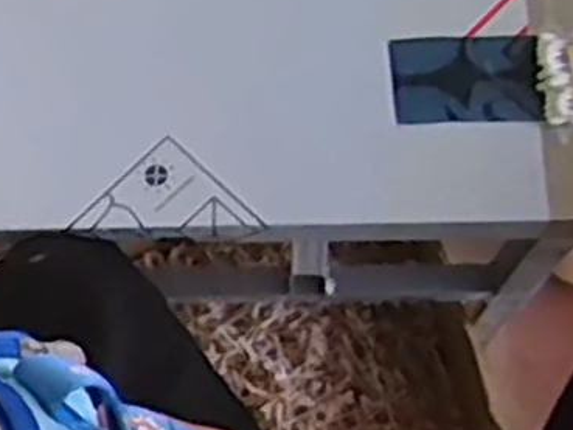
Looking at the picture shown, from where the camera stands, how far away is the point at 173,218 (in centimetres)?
64.3

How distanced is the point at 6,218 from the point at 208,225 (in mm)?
140

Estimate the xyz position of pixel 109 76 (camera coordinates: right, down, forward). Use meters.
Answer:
(-0.117, -0.091, 0.711)

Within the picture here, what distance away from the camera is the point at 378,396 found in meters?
0.993

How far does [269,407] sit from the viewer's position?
969mm

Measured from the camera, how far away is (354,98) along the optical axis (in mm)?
669

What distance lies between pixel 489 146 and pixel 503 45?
2.72 inches

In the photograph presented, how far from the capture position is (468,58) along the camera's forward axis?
670 millimetres

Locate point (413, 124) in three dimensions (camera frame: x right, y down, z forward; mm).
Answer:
(78, -55, 661)

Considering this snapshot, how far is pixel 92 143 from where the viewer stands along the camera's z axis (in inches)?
27.62

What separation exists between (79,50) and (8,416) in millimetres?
408

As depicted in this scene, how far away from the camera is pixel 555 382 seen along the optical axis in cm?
103.3

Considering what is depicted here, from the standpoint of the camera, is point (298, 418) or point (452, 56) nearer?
point (452, 56)

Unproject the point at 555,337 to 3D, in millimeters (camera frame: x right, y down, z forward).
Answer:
(259, 118, 1057)

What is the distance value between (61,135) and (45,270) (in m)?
0.114

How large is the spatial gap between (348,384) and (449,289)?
0.537 ft

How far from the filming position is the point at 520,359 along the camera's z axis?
1.059 metres

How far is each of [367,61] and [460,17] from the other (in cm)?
7.3

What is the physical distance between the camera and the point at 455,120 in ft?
2.174
